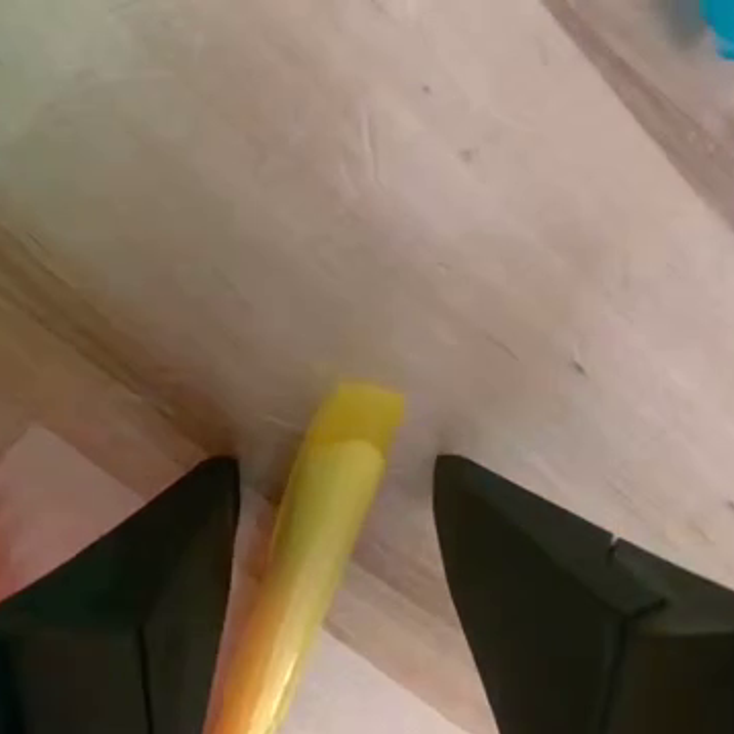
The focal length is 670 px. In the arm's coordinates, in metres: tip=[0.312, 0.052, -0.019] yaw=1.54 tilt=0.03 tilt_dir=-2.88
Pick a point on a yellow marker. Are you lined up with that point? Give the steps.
Yellow marker: at (316, 521)
Spot straight below the gripper: (339, 490)
Error right in the image: about -0.004 m
Error up in the image: about -0.001 m
Image right, in the arm's axes = (cos(yaw), sin(yaw)) = (cos(1.54), sin(1.54)) = (0.031, 1.000)
Image up, in the arm's axes = (-sin(yaw), cos(yaw)) = (-1.000, 0.031)
Move = error right * image right + error up * image up = -0.004 * (0.031, 1.000) + (-0.001) * (-1.000, 0.031) = (0.001, -0.004) m
Target = tip + move = (0.312, 0.052) + (0.001, -0.004) = (0.313, 0.048) m
Distance to move = sqrt(0.001^2 + (-0.004)^2) = 0.004 m
Lined up (within 0.02 m)? 0.004 < 0.02, so yes
